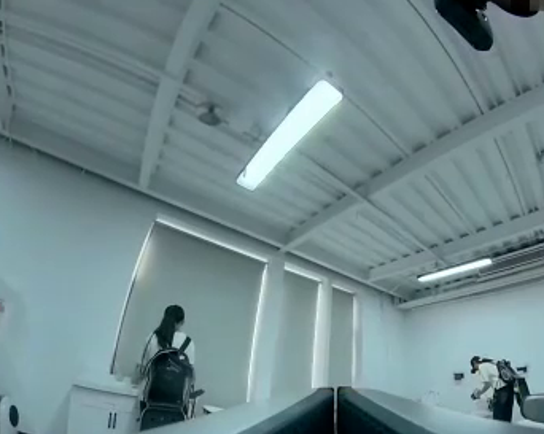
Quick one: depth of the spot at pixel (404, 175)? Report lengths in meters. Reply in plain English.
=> I'd estimate 2.11 meters.
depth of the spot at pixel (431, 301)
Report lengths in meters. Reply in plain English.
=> Close to 4.21 meters.
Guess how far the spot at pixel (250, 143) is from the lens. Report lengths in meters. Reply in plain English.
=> Roughly 2.52 meters.
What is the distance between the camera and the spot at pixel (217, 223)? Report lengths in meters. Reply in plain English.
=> About 3.68 meters from the camera.
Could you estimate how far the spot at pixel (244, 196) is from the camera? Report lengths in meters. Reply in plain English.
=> The camera is 3.26 meters from the spot at pixel (244, 196).
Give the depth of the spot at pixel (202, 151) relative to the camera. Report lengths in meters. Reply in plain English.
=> The camera is 2.72 meters from the spot at pixel (202, 151).
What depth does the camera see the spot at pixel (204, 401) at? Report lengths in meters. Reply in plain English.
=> Roughly 2.51 meters from the viewpoint.
